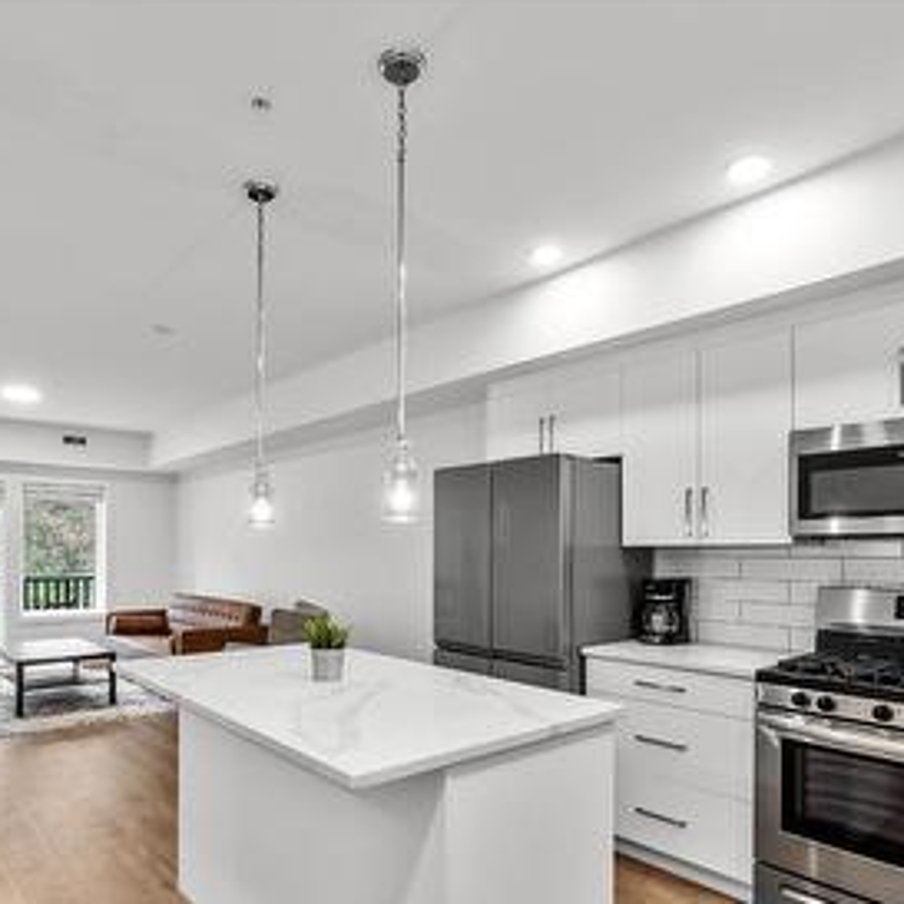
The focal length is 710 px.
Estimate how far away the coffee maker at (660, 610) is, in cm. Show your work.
Edge pixels: (663, 577), (663, 644)
Physical span ≈ 32.2 cm
Apparent span = 644 - 577 = 67 px
Distance = focal length * physical span / apparent span = 710 * 32.2 / 67 = 341.2 cm
